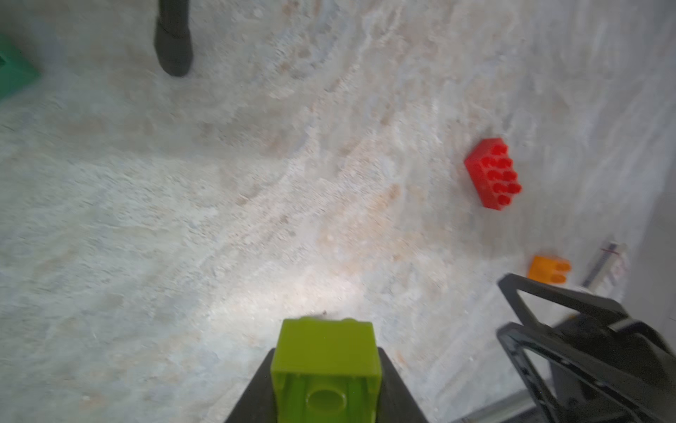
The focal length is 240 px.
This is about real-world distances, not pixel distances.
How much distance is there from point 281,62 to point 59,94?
0.387ft

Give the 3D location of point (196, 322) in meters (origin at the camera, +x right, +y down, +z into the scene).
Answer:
(-0.099, 0.070, 0.176)

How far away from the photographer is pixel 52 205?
13.2cm

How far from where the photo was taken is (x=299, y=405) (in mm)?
70

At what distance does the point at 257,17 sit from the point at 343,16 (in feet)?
0.186

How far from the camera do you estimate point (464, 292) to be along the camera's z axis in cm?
28.0

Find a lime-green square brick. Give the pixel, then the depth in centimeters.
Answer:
(325, 351), 7.3 centimeters

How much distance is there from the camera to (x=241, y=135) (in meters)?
0.156

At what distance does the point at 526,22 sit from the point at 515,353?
262 mm

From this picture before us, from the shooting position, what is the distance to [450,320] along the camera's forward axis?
0.931ft

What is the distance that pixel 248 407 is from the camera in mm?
64

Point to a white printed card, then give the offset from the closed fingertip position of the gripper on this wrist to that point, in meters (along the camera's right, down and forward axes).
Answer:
(607, 263), offset (0.445, 0.010, 0.281)

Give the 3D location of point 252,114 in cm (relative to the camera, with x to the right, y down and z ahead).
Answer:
(-5.0, -6.6, 15.5)

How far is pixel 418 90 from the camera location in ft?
0.627

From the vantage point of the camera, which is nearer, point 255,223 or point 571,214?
point 255,223

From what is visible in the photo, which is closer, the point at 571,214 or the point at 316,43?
the point at 316,43

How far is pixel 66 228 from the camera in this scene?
0.136 metres

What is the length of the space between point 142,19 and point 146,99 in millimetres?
37

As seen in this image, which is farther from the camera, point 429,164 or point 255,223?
point 429,164
